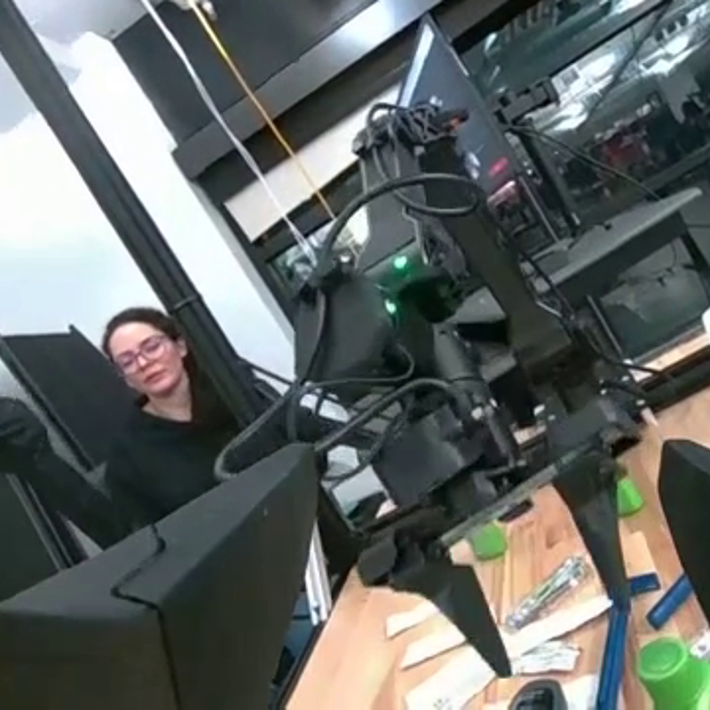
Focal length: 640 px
- Give me the side offset to the small green bottle @ (683, 681), measured from the fingertips.
(A) left 81 mm
(B) right 81 mm
- (B)
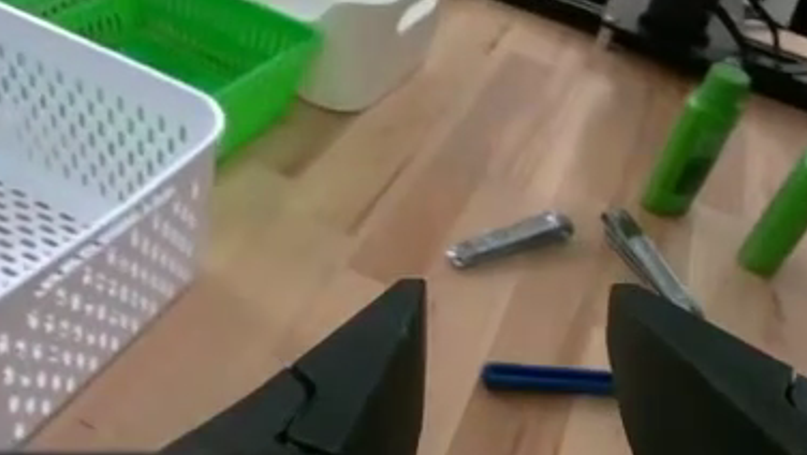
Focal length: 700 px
- Give me the side offset to the small green bottle @ (713, 110), measured from the fingertips.
(A) right 135 mm
(B) left 135 mm
- (A)
